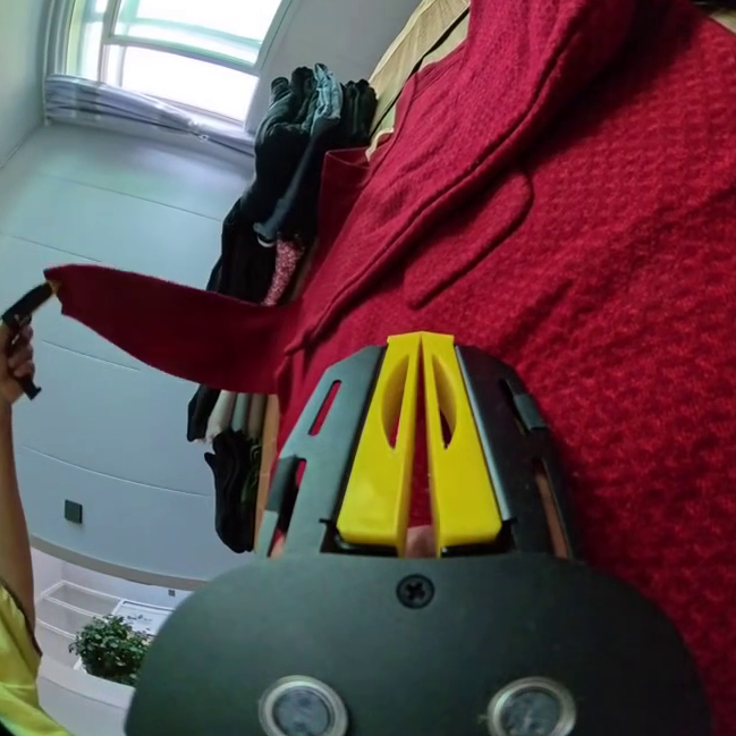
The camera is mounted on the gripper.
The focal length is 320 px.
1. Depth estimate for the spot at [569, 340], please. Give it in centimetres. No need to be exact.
Approximately 10 centimetres.
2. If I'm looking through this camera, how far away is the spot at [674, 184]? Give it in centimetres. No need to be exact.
Approximately 6 centimetres.
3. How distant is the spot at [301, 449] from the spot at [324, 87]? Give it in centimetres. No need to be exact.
Approximately 85 centimetres.
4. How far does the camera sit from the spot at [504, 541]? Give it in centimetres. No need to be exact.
Approximately 6 centimetres.
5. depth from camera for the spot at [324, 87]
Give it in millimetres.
Approximately 582 millimetres.
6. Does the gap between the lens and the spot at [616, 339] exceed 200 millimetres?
No.
